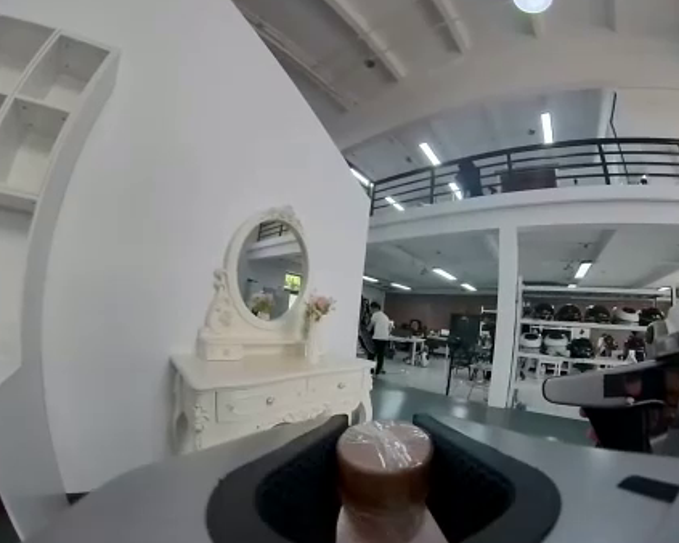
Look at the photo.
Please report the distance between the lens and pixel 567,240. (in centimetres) 274.9cm.
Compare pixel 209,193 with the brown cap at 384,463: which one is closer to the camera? The brown cap at 384,463.
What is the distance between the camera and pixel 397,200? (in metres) 4.285m.
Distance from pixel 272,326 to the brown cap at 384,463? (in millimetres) 1342mm.
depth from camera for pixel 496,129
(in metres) 4.085m.
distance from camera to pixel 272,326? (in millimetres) 1327mm.
